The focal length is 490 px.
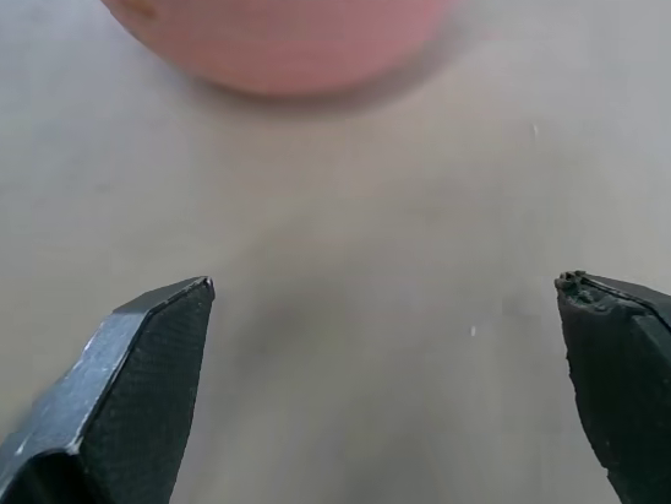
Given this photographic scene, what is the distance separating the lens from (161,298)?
8.3cm

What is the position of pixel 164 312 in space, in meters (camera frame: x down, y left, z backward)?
(0.010, 0.028, -0.079)

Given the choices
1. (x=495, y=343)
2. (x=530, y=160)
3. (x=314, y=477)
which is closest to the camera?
(x=314, y=477)

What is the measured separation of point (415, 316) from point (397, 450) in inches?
1.39

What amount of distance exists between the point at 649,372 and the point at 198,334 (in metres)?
0.075

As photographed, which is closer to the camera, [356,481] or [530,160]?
[356,481]

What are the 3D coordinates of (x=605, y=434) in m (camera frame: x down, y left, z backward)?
(0.030, -0.044, -0.078)

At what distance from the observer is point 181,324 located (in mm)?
85

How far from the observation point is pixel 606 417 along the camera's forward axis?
7.8cm

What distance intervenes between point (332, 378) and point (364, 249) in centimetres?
4.0

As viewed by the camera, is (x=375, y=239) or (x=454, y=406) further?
(x=375, y=239)

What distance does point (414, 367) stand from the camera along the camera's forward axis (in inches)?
4.34

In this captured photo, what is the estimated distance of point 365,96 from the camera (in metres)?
0.170

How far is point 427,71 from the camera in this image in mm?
180

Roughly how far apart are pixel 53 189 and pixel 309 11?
0.087 meters

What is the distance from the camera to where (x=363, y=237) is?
0.442 feet

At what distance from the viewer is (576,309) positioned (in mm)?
90
